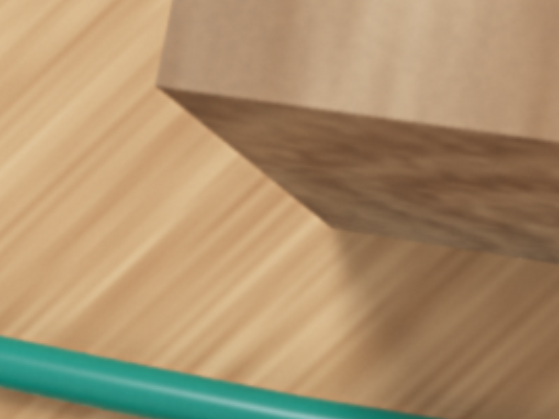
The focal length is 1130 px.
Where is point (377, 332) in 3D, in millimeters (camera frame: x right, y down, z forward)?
(11, 14, 127)

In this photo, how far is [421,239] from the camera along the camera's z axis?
0.413 ft

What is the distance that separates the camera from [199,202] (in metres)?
0.136

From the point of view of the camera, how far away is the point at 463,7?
75 mm

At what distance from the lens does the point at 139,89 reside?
0.141 m

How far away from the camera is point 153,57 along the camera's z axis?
141 millimetres

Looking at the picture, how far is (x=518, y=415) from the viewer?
4.78 inches

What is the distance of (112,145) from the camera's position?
0.461 feet

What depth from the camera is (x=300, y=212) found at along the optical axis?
0.133 metres

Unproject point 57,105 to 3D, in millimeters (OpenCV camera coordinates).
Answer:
(-27, -12, 143)

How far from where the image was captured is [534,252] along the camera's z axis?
4.67 inches
